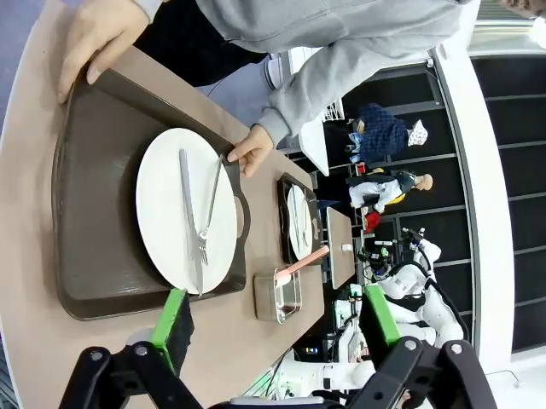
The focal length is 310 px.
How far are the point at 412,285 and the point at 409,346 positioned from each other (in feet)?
4.251

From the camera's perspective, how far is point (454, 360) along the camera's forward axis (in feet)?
0.282

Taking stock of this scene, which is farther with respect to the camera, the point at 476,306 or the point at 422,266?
the point at 476,306

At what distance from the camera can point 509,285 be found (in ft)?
10.391

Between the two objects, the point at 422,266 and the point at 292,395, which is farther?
the point at 422,266

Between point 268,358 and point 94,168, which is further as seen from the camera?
point 268,358

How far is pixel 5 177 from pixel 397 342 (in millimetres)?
326

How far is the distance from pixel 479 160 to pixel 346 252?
2.689m

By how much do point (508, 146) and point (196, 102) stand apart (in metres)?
4.578

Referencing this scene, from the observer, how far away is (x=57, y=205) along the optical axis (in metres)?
0.264

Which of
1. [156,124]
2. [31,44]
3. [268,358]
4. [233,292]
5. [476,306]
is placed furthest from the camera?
[476,306]

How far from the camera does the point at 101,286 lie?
30.9cm

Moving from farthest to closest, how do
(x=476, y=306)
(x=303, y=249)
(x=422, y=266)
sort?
(x=476, y=306) > (x=422, y=266) > (x=303, y=249)

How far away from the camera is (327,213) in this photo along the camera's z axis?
220.3 centimetres

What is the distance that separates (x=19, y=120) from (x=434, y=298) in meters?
1.288

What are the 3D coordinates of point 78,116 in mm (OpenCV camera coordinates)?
(-224, -108, 300)

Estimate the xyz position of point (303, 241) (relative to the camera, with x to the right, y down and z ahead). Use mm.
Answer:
(102, 106, 1012)

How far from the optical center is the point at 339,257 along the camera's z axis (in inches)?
91.88

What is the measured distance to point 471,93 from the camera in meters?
3.753

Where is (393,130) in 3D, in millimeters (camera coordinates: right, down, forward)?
(1163, -752, 2754)

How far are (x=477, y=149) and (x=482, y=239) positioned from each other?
49.62 inches

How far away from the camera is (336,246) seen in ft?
7.539

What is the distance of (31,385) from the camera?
19.3 cm
